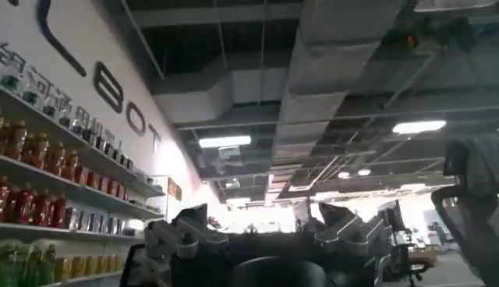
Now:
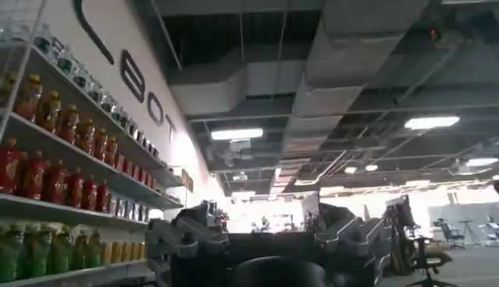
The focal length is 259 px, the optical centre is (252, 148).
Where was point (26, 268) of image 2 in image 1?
out of view
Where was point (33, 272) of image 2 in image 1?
out of view
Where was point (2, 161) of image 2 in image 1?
out of view
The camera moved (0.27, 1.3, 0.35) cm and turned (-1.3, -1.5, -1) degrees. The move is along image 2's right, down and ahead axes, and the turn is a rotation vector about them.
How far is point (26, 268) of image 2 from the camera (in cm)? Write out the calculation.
Match in image 1: out of view, so can't triangulate
Depth ≈ 71.8 cm
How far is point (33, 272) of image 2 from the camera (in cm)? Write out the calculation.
Match in image 1: out of view, so can't triangulate
Depth ≈ 72.7 cm
